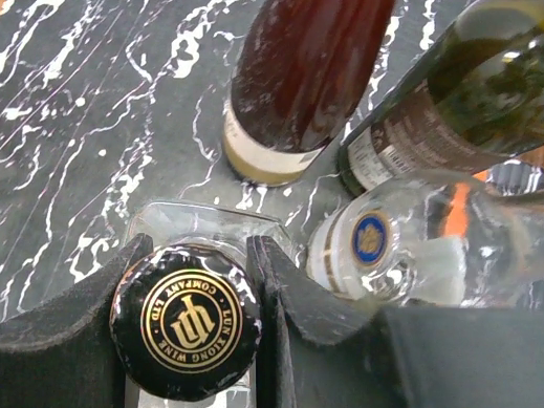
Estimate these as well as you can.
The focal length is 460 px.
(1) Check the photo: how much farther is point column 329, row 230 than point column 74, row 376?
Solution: approximately 248 millimeters
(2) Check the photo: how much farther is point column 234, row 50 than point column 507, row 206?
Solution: approximately 211 millimeters
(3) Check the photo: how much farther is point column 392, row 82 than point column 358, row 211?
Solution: approximately 158 millimeters
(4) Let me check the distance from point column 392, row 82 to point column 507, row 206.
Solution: approximately 253 millimeters
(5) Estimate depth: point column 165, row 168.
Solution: approximately 367 millimeters
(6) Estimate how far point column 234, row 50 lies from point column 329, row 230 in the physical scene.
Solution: approximately 188 millimeters
